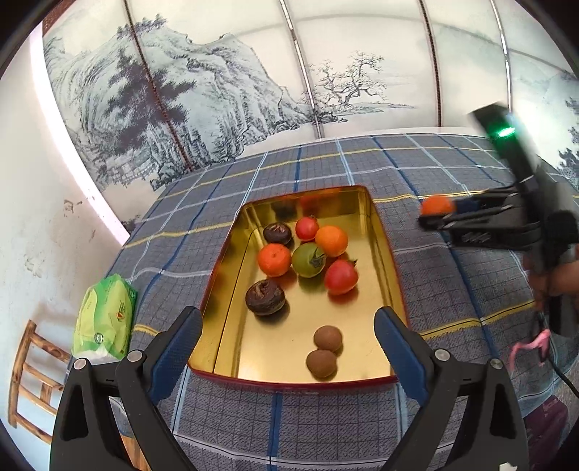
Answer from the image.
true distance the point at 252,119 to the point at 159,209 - 42.7 centimetres
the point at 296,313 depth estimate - 22.1 centimetres
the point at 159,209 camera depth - 54.0 centimetres
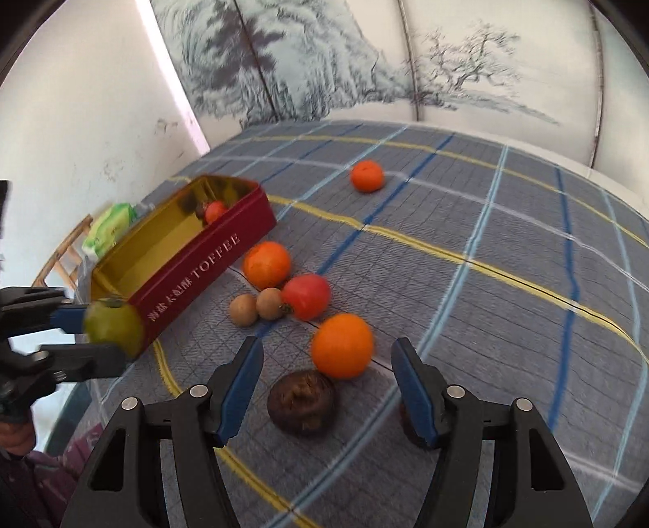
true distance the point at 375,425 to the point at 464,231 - 18.4 centimetres
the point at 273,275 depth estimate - 19.5 centimetres
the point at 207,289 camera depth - 23.3 centimetres
